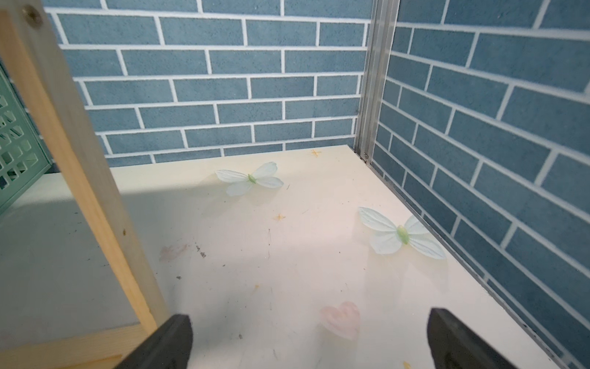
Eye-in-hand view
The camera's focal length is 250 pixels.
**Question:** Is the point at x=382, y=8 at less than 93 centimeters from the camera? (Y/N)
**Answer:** Y.

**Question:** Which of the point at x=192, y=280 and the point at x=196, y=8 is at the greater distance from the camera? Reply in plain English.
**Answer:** Between the point at x=196, y=8 and the point at x=192, y=280, the one that lies farther from the camera is the point at x=196, y=8.

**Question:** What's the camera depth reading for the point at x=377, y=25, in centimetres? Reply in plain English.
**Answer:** The point at x=377, y=25 lies at roughly 42.8 centimeters from the camera.

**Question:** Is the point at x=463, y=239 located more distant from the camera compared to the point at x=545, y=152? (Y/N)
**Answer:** Y.

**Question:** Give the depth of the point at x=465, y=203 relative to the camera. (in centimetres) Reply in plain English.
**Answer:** In camera coordinates, the point at x=465, y=203 has a depth of 32.6 centimeters.

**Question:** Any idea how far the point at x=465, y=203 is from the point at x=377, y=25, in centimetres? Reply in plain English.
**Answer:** In the real scene, the point at x=465, y=203 and the point at x=377, y=25 are separated by 31.6 centimeters, point to point.

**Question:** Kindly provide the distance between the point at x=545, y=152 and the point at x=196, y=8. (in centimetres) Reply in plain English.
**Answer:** The straight-line distance between the point at x=545, y=152 and the point at x=196, y=8 is 47.1 centimeters.

